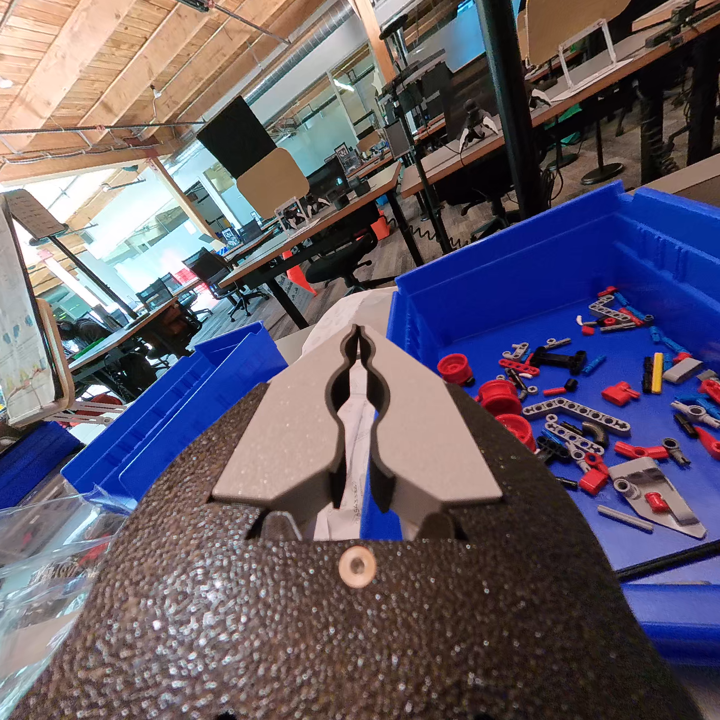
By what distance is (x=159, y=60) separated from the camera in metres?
4.371

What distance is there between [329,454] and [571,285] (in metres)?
0.341

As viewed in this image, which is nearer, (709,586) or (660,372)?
(709,586)

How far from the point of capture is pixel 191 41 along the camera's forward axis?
4609 mm

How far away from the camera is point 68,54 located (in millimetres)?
3479

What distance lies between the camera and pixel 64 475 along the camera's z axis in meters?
0.423

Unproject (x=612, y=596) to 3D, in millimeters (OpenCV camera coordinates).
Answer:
(42, 39, 50)

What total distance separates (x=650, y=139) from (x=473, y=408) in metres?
1.976

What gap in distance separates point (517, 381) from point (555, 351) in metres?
0.051

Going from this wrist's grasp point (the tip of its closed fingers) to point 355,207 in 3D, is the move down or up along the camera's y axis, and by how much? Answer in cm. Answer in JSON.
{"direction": "up", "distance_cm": 73.2}

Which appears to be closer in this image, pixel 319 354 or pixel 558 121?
pixel 319 354

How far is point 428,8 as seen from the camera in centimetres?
465.0

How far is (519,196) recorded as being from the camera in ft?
2.150

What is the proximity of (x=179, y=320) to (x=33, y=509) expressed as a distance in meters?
3.109

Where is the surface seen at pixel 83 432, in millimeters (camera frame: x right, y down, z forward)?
(-873, 229, 954)

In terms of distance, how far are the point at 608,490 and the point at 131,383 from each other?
4097 millimetres

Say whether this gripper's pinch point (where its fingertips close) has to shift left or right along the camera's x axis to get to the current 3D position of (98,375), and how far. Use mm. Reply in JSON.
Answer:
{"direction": "left", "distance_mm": 2655}

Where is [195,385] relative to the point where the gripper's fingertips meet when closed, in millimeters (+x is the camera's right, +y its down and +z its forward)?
(-315, 64, 427)

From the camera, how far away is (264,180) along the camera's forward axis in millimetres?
1548

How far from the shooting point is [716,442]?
0.170m

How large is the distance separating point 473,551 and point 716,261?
24.8 cm

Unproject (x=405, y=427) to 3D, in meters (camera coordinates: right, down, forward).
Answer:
(0.012, 0.018, 0.082)

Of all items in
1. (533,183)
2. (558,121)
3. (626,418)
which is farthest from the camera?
(558,121)

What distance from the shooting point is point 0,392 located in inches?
28.98

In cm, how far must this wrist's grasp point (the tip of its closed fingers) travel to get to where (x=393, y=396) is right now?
6.6

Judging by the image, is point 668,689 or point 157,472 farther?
point 157,472

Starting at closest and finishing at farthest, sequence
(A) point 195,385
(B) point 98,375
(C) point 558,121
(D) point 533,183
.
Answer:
(A) point 195,385 < (D) point 533,183 < (C) point 558,121 < (B) point 98,375
